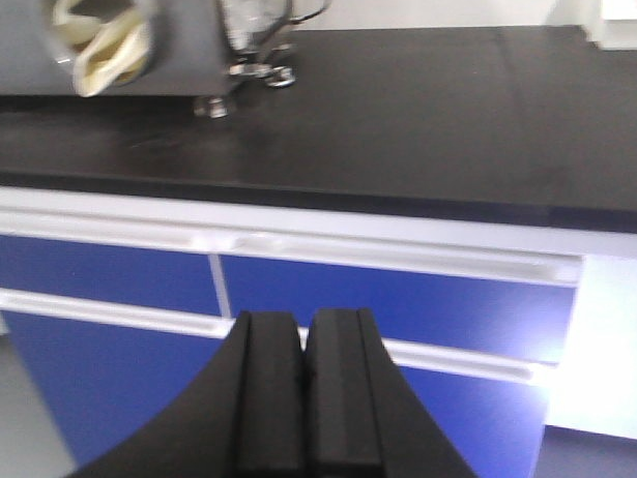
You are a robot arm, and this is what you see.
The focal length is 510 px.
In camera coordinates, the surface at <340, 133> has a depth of 61.2 centimetres.
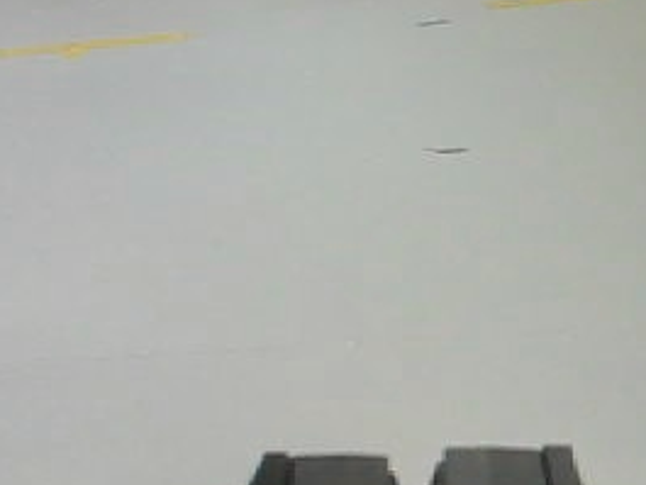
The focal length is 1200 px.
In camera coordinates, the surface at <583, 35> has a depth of 248.4 centimetres.
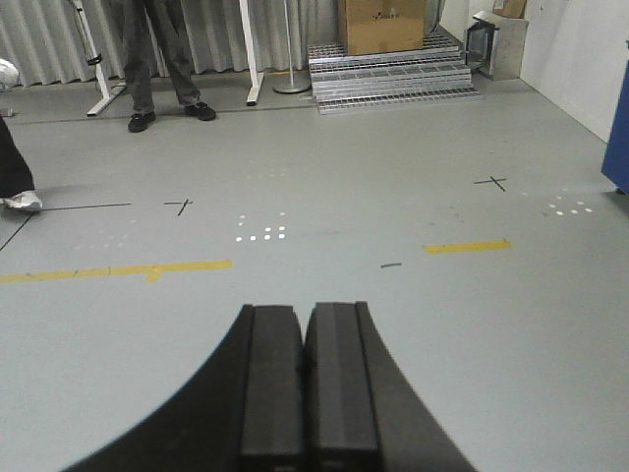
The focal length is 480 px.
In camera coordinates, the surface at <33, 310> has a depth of 152.2 centimetres.
